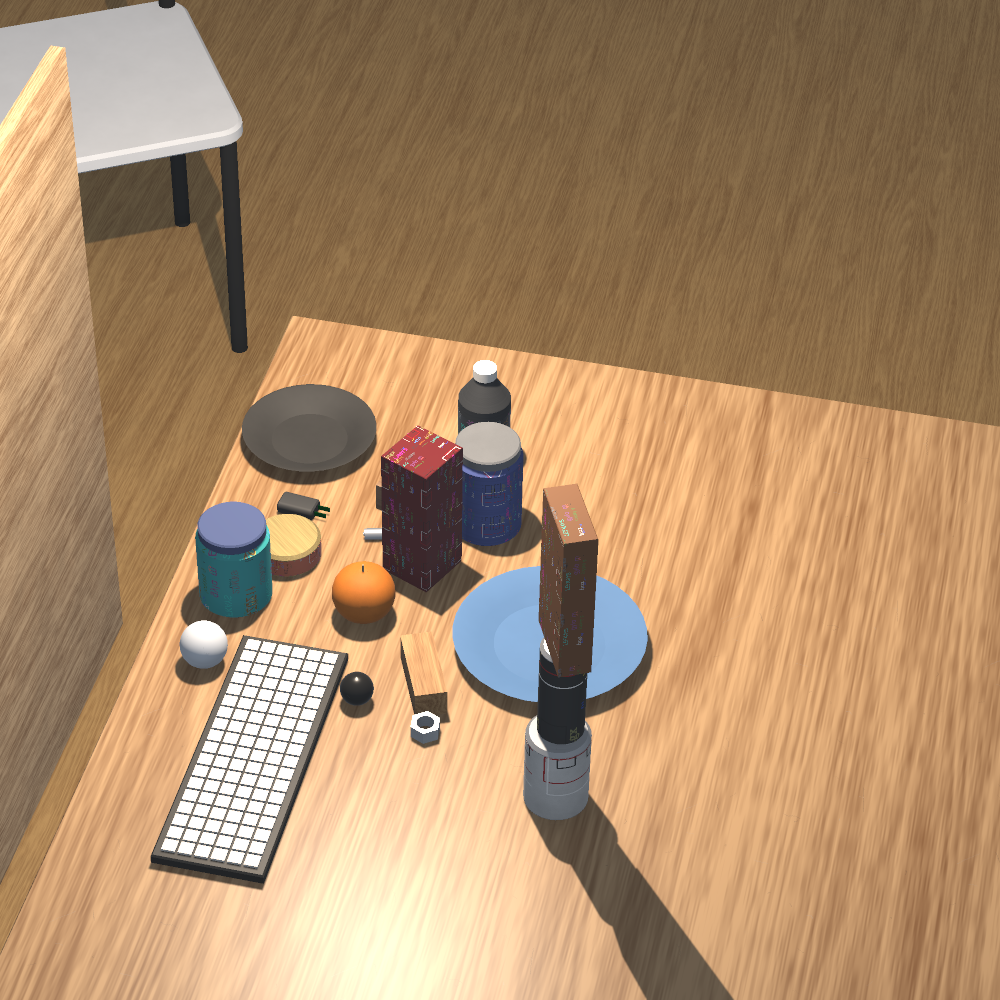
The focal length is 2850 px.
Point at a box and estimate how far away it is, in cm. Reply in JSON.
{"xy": [567, 579], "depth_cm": 294.5}
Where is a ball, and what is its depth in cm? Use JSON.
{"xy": [203, 644], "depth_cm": 334.5}
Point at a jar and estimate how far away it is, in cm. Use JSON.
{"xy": [491, 483], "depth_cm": 347.3}
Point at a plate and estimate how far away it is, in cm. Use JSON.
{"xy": [514, 635], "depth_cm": 342.8}
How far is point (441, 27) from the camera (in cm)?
565.4
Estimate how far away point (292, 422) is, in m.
3.714
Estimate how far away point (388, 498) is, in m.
3.428
